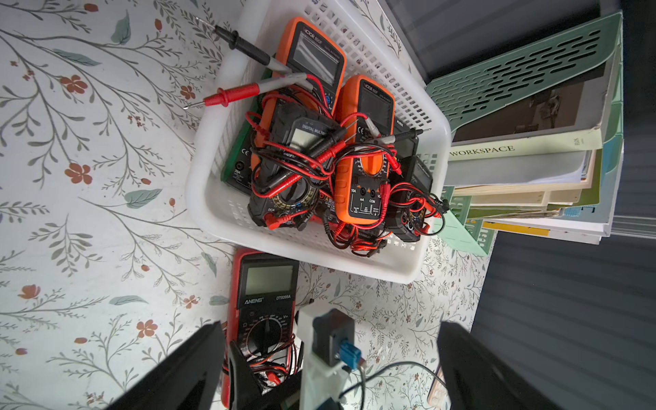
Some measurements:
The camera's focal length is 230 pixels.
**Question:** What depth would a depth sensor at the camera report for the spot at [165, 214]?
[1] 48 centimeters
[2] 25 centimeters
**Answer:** 2

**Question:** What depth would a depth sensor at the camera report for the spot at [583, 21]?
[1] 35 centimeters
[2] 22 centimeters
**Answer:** 1

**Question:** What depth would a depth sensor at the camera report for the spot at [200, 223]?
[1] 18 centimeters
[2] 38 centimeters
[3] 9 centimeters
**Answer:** 1

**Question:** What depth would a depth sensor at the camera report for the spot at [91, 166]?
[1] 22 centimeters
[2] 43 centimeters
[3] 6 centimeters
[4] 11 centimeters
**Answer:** 1

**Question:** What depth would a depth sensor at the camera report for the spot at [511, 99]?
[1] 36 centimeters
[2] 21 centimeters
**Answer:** 1

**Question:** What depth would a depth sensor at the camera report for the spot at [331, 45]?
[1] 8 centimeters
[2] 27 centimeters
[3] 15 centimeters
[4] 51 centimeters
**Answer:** 2

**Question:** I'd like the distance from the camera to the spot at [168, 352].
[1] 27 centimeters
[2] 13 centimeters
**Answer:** 1

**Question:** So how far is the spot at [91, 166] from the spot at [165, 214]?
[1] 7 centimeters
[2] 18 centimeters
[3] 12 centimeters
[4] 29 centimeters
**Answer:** 1

